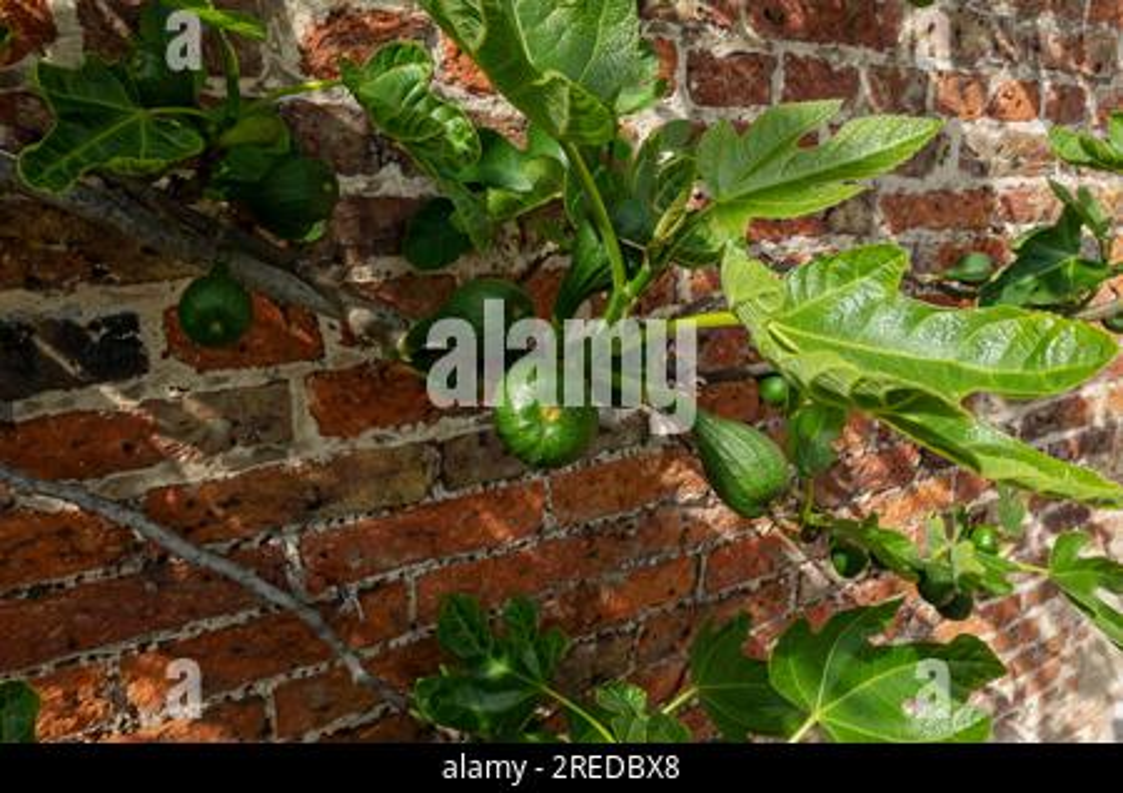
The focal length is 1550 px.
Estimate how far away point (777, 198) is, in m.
0.856
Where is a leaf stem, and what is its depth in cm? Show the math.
Position in the image: (602, 228)
Edges: (575, 145), (617, 317)
Size in pixels = sqrt((617 - 575)**2 + (317 - 145)**2) = 177 px
Physical size ~ 9.9 cm
Distance = focal length * physical size / size in pixels = 1550 * 9.9 / 177 = 86.7 cm
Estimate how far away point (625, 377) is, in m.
0.883
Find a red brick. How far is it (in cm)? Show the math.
Position in the image: (293, 495)
Edges: (153, 517), (432, 472)
Size in pixels = sqrt((432 - 153)**2 + (517 - 472)**2) = 283 px
Physical size ~ 19.9 cm
Distance = focal length * physical size / size in pixels = 1550 * 19.9 / 283 = 109.0 cm
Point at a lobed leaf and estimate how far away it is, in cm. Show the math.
Position in the image: (882, 682)
Edges: (769, 662), (989, 719)
Size in pixels = sqrt((989 - 769)**2 + (719 - 662)**2) = 227 px
Physical size ~ 15.3 cm
Distance = focal length * physical size / size in pixels = 1550 * 15.3 / 227 = 104.5 cm
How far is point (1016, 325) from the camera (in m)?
0.718
